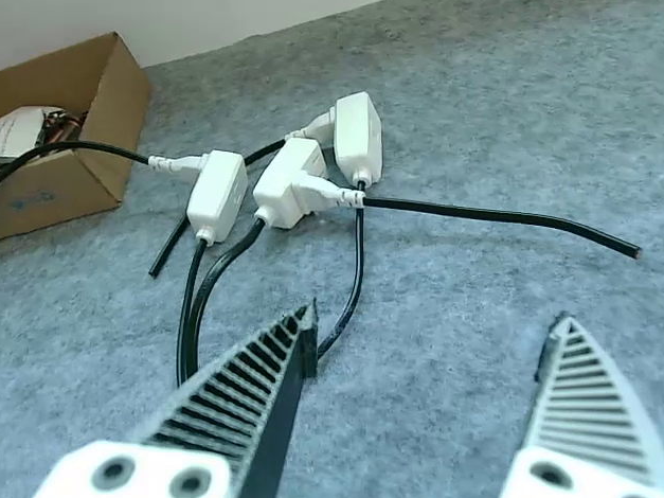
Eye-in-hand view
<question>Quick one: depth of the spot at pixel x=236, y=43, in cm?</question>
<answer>The camera is 42cm from the spot at pixel x=236, y=43.</answer>
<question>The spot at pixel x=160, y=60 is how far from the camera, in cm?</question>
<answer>Around 43cm.</answer>
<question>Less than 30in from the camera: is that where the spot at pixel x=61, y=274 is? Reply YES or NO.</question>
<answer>YES.</answer>
